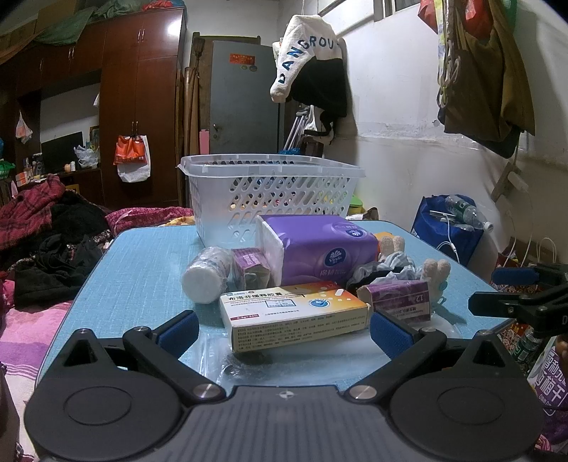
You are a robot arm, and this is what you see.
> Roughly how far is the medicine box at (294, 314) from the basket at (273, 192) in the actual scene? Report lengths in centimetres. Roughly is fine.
I'd say 20 cm.
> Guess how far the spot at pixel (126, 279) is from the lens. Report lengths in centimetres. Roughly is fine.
Looks like 29 cm.
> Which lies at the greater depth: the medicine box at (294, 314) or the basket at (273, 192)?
The basket lies farther out.
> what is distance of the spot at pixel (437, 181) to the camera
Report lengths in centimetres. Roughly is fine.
It's roughly 86 cm from the lens.
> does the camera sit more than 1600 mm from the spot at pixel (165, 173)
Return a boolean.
True
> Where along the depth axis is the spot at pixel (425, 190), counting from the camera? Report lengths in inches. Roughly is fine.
It's 37 in away.
